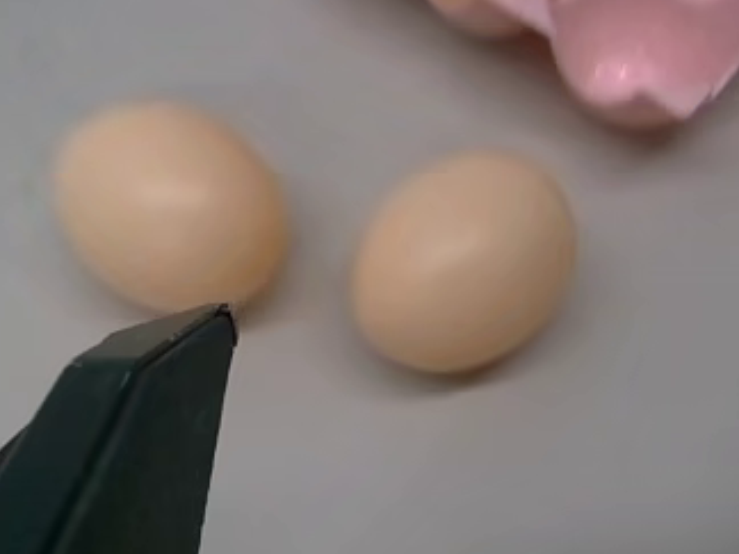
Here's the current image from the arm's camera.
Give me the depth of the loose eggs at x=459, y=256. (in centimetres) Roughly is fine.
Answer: About 16 centimetres.
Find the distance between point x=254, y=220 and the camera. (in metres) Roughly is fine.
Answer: Point x=254, y=220 sits about 0.17 metres away.
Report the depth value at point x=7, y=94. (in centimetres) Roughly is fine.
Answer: It's 22 centimetres away.
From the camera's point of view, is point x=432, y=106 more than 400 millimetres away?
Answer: no
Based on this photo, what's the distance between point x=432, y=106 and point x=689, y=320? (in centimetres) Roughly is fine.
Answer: It's about 8 centimetres.
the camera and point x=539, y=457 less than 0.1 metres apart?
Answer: no
